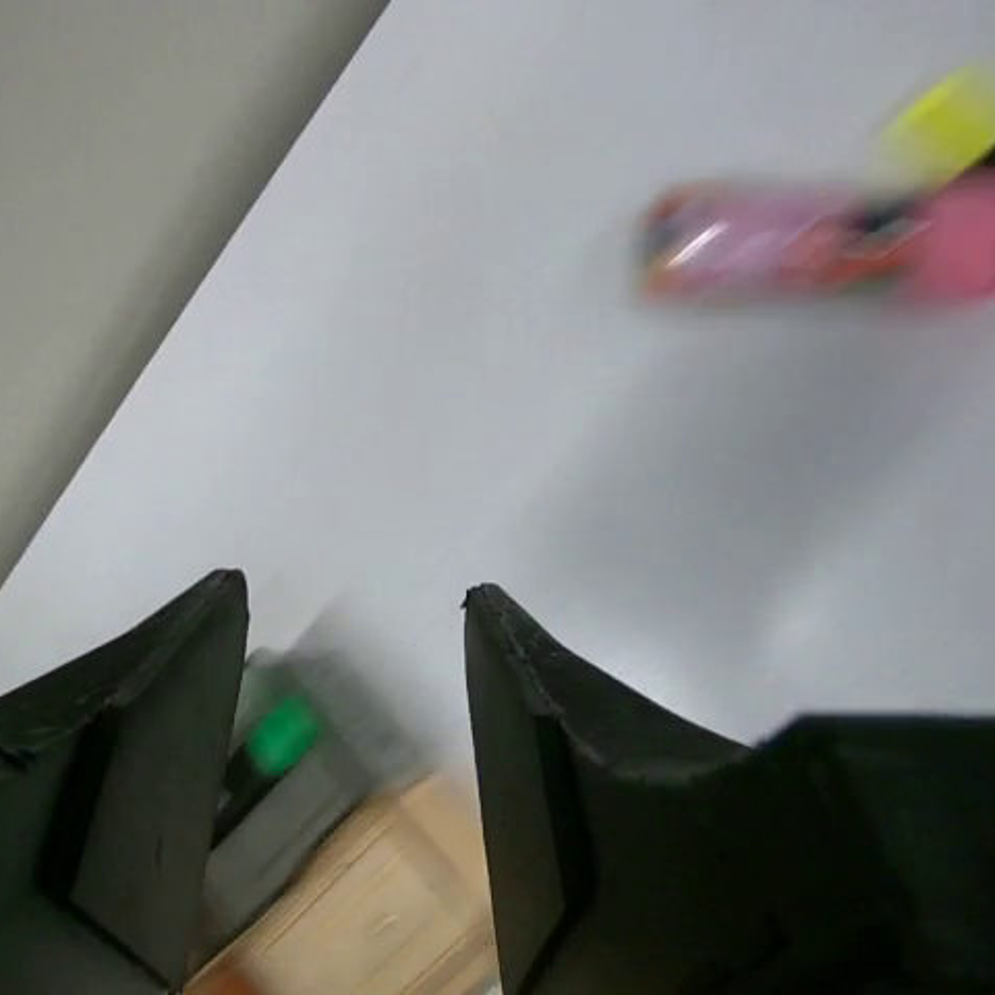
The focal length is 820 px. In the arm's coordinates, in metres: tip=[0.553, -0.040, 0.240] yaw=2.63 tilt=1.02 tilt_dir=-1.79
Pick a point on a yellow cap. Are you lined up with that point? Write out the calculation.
Yellow cap: at (971, 112)
Going straight down, the gripper lands at: (594, 577)
Error right in the picture ≈ 0.143 m
Error up in the picture ≈ 0.176 m
Picture right, in the arm's axes = (cos(yaw), sin(yaw)) = (cos(2.63), sin(2.63)) = (-0.872, 0.490)
Picture up, in the arm's axes = (-sin(yaw), cos(yaw)) = (-0.490, -0.872)
Move = error right * picture right + error up * picture up = 0.143 * (-0.872, 0.490) + 0.176 * (-0.490, -0.872) = (-0.211, -0.083) m
New position = tip + move = (0.553, -0.040) + (-0.211, -0.083) = (0.342, -0.123) m
Distance to move = sqrt((-0.211)^2 + (-0.083)^2) = 0.227 m
Lined up (within 0.02 m)? 0.227 >= 0.02, so no
